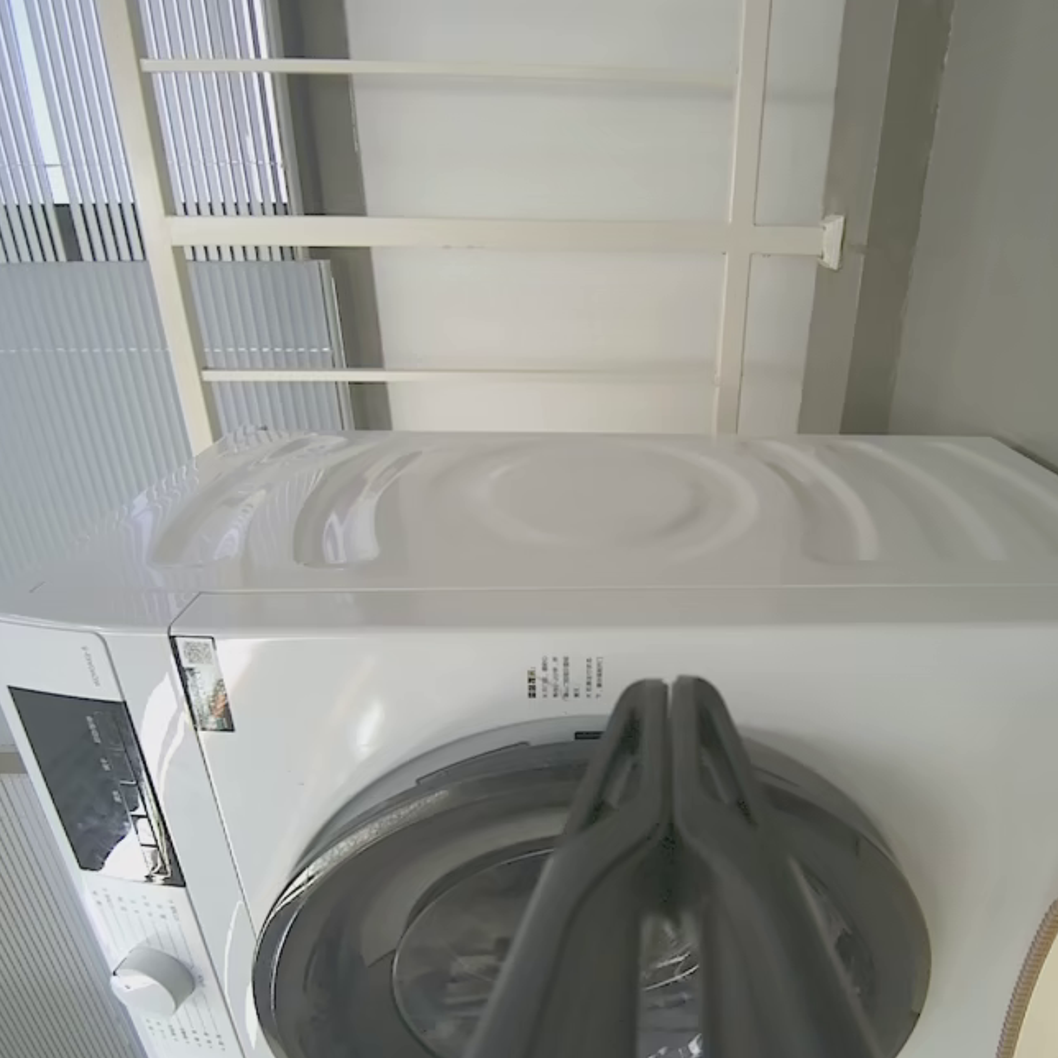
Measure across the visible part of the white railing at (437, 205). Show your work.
True span ≈ 75.4 cm
Edges: (138, 216), (755, 195)
Apparent span = √((755 − 138)² + (216 − 195)²) = 617 px
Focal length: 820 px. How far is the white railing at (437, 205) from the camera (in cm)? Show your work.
Depth = focal length × true span / apparent span = 820 × 75.4 / 617 = 100.2 cm
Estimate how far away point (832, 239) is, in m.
1.08
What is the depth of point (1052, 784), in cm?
52.4
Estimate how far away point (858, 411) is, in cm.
115.0
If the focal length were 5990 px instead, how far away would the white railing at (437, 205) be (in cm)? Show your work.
Depth = focal length × true span / apparent span = 5990 × 75.4 / 617 = 732.0 cm
